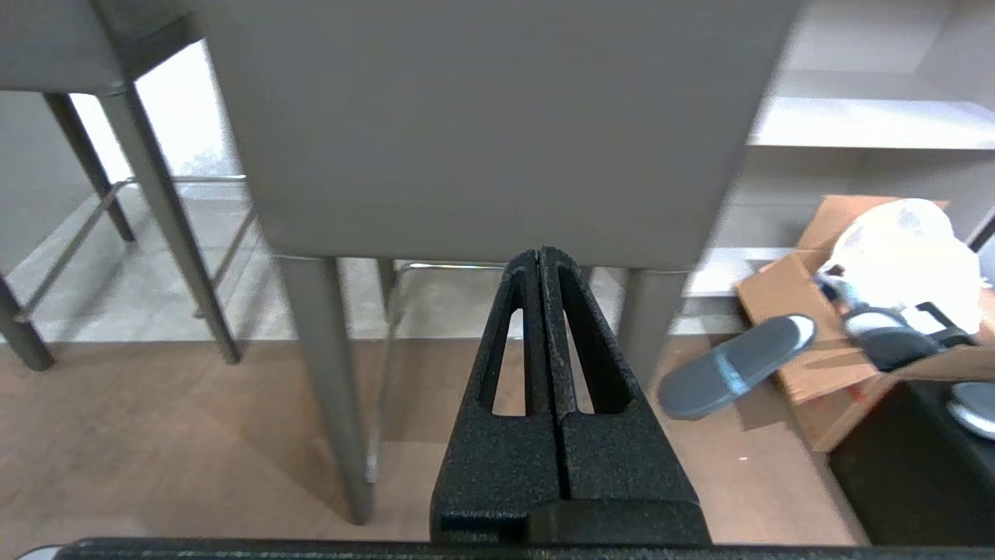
| longest extent of the grey slipper at <706, 383> | 30.0 cm |
| true width of the grey slipper at <706, 383> | 9.6 cm |
| 3D dist the backrest at <464, 129> to the cardboard box at <834, 386> | 76.4 cm |
| camera range to the backrest at <464, 129> | 32.9 cm |
